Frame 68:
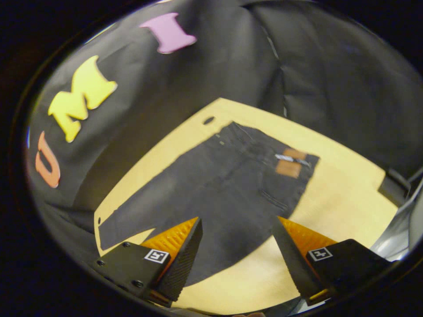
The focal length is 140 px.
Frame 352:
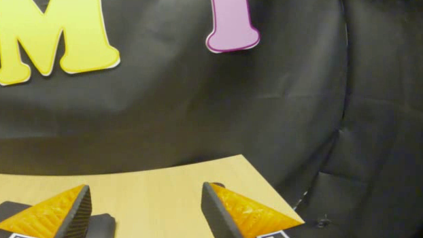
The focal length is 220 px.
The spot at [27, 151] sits 0.505 m from the camera.
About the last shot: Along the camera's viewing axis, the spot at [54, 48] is 0.424 m out.
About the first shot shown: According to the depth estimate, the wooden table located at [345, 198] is 0.159 m from the camera.
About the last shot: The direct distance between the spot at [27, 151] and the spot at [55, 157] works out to 0.101 m.
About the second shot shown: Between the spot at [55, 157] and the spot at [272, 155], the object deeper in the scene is the spot at [272, 155].
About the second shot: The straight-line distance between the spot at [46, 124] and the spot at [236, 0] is 0.678 m.
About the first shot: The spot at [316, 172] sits 0.222 m from the camera.
